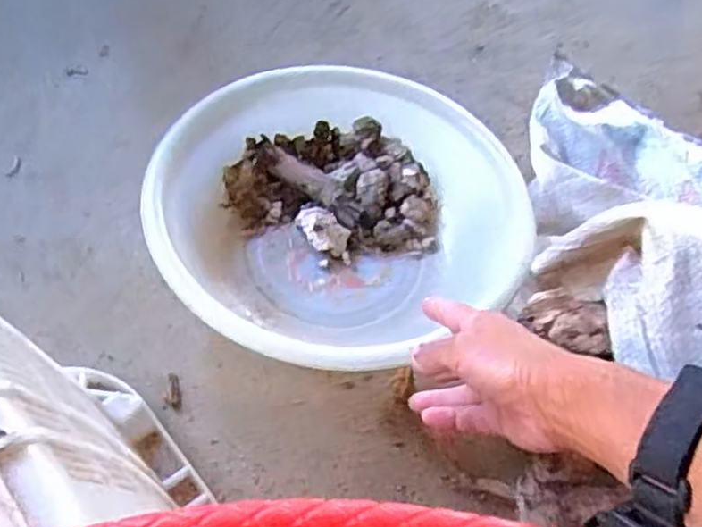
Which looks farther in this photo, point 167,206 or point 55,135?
point 55,135

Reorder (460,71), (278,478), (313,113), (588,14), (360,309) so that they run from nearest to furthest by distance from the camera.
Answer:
(278,478) → (360,309) → (313,113) → (460,71) → (588,14)

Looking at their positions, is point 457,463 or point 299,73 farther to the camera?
point 299,73

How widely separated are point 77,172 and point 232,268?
0.632 ft

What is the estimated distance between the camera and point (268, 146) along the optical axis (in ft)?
2.17

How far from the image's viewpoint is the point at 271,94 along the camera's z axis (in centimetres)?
66.0

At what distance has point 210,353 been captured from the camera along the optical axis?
591 millimetres

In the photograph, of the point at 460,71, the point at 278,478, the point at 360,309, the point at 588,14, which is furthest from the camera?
the point at 588,14

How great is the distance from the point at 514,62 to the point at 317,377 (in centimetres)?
44.9

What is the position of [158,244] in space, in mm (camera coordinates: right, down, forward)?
(-147, -15, 531)

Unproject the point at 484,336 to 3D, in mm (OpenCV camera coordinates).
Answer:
(76, 41, 398)

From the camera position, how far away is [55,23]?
757mm

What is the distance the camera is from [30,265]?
2.030 feet

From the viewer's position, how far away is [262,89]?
2.142 feet

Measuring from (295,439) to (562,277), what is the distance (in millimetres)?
250

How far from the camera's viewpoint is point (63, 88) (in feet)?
2.35

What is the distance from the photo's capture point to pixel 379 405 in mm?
574

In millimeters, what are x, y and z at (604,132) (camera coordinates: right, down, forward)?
(236, -122, 661)

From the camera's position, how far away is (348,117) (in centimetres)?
68.7

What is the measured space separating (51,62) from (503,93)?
19.06 inches

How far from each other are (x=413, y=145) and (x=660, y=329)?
1.062 ft

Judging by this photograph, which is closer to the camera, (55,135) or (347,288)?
(347,288)

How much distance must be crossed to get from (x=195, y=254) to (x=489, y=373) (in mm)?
310
